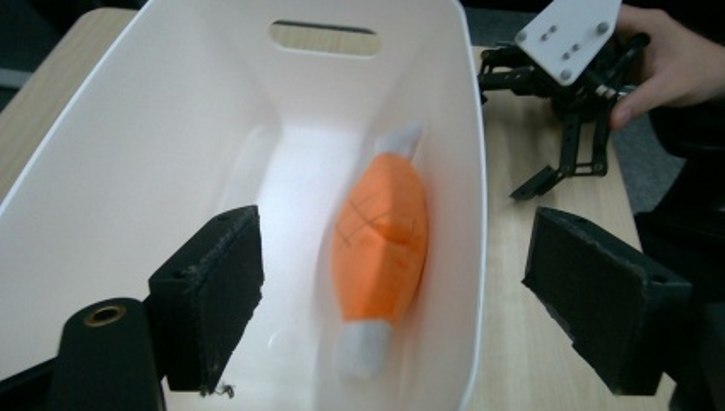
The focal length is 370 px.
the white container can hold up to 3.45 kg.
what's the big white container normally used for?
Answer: it's used for storing or carrying things.
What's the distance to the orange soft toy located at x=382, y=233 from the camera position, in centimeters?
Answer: 23.0 centimetres
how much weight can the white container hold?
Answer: it can hold up to 3.45 kg.
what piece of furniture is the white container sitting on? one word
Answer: table
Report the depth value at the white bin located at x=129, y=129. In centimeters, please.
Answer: 21.2 centimetres
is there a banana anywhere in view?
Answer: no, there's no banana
